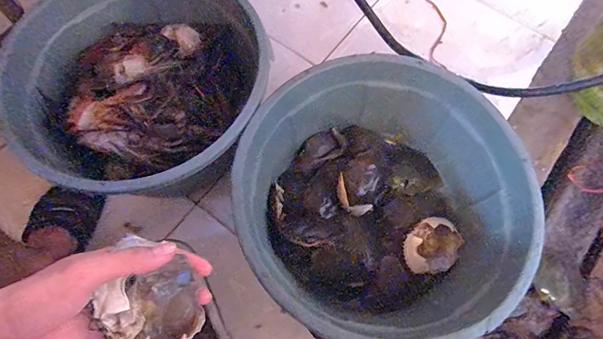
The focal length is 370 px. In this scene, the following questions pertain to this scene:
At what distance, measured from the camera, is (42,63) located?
65.7 cm

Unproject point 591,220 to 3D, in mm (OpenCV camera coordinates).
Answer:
(552, 98, 720)

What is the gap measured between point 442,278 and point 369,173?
21.8cm

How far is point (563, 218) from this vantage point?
715 millimetres

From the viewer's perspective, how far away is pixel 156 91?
0.61 metres

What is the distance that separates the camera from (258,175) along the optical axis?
23.11 inches

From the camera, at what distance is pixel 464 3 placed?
2.932 feet

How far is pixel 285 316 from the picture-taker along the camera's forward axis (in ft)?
2.12

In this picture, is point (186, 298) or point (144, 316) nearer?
point (144, 316)

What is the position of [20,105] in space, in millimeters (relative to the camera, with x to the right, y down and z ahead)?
(-492, -112, 641)

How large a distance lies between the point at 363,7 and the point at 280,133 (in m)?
0.31

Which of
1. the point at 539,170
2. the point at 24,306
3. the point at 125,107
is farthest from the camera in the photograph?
the point at 539,170

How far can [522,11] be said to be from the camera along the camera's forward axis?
878mm

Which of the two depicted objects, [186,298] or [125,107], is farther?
[125,107]

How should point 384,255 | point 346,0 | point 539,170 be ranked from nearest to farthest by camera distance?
point 384,255 → point 539,170 → point 346,0

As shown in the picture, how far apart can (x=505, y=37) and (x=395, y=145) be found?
0.39 m

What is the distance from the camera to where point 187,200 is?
71.0 cm

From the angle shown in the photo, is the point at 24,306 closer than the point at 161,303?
Yes

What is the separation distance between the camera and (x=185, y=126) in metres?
0.64

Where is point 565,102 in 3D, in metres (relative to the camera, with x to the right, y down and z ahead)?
(0.574, -0.147, 0.817)

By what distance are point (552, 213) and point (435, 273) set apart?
28.6cm

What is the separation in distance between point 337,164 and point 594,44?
1.726ft

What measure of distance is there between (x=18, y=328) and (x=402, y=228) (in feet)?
1.88
